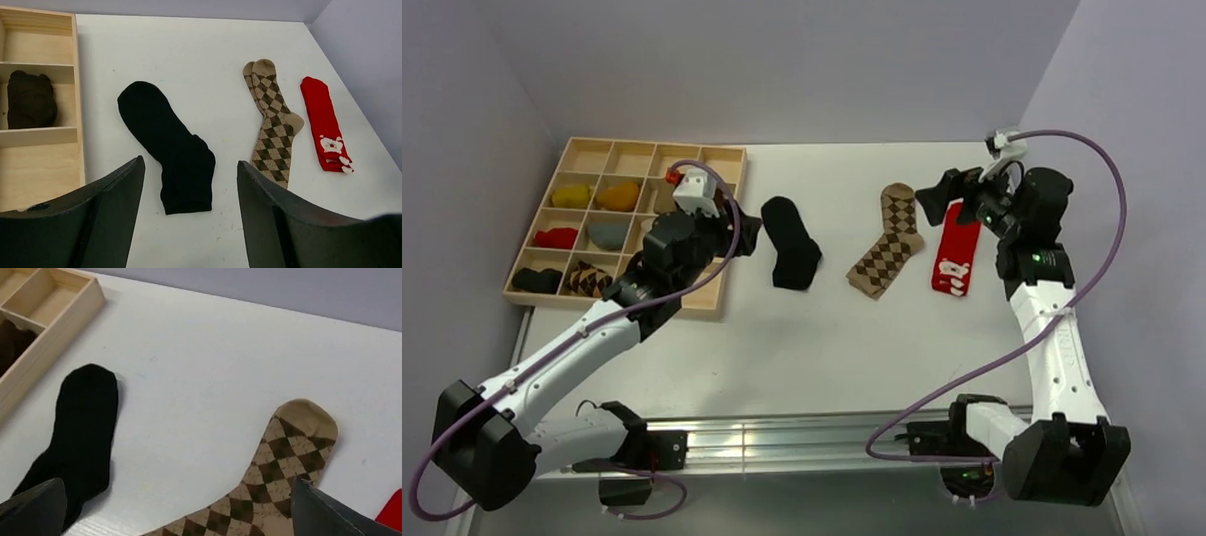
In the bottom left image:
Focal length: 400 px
> Along the direction of approach, how far does the argyle sock at column 232, row 523 lie ahead of the tips? (in centimetres) Roughly is fine.
13
> side-to-side offset of the argyle sock at column 232, row 523 from fingertips
(in centimetres) Roughly is fine. Count right as positive.
5
